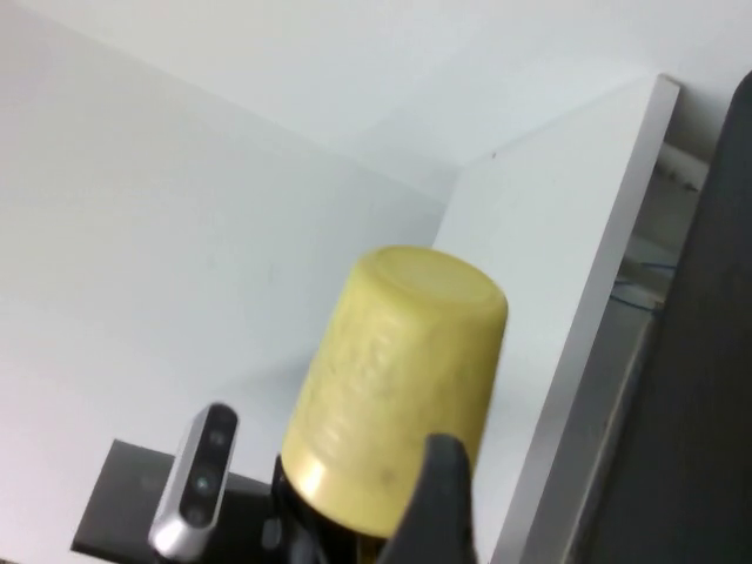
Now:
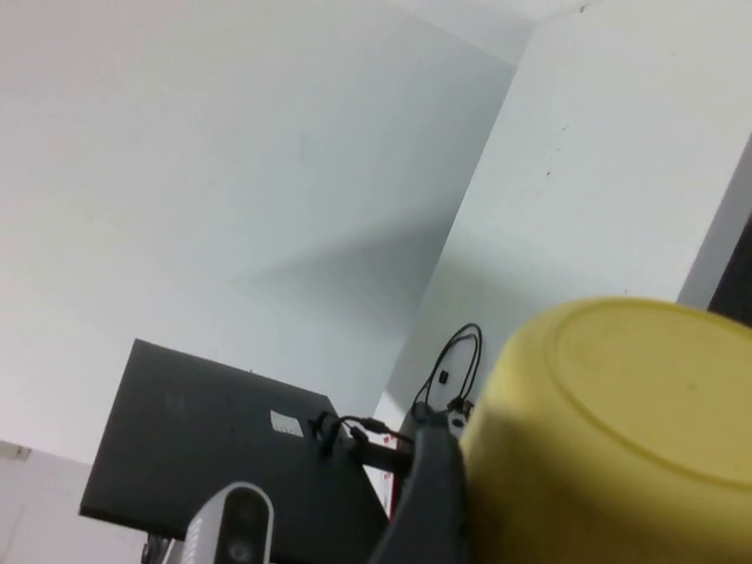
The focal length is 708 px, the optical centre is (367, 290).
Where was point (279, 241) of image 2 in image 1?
[243, 357]
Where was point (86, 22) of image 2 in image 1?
[87, 176]
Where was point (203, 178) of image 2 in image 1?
[179, 302]
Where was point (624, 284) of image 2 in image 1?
[520, 364]
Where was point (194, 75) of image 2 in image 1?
[175, 218]
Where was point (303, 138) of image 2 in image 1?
[266, 268]
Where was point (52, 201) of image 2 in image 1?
[45, 323]
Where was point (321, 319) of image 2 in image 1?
[281, 428]
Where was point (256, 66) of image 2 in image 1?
[228, 210]
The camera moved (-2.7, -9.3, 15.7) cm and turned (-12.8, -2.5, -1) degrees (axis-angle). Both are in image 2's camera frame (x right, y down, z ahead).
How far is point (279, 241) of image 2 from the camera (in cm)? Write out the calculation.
Same point in image 1: (243, 357)
Lens distortion: small
With the camera's turn undone = (243, 357) rotated by (12.8, 2.5, 1) degrees = (275, 196)
Shift in y = 196 - 241 = -45 px
Pixels from centre = 196 - 290 = -94 px
Depth = (focal length * move down - pixels from centre * move ahead) / shift = (708 * (-9.3) - (-94) * 15.7) / (-45) = (-6584.4 - (-1475.8)) / (-45) = -5108.6 / (-45) = 113.5 cm
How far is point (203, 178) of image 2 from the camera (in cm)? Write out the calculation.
Same point in image 1: (179, 302)
Lens distortion: small
With the camera's turn undone = (179, 302) rotated by (12.8, 2.5, 1) degrees = (209, 139)
Shift in y = 139 - 178 = -39 px
Pixels from centre = 139 - 290 = -151 px
Depth = (focal length * move down - pixels from centre * move ahead) / shift = (708 * (-9.3) - (-151) * 15.7) / (-39) = (-6584.4 - (-2370.7)) / (-39) = -4213.7 / (-39) = 108.0 cm
